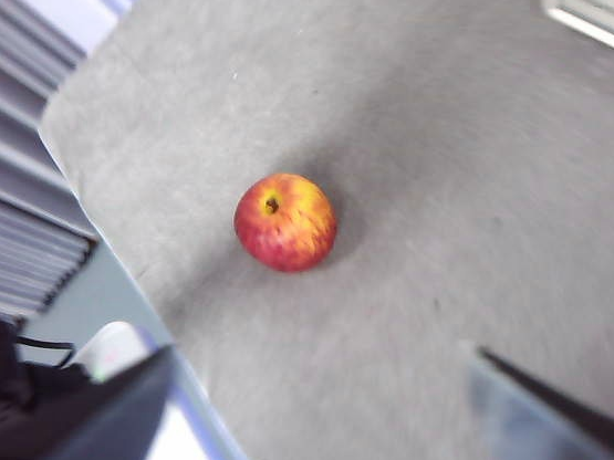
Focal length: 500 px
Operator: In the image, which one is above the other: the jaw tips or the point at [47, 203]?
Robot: the point at [47, 203]
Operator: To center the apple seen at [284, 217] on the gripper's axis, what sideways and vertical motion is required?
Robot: left by 30 mm, down by 29 mm
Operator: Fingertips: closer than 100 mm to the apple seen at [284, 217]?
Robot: no
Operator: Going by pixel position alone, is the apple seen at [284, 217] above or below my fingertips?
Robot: above
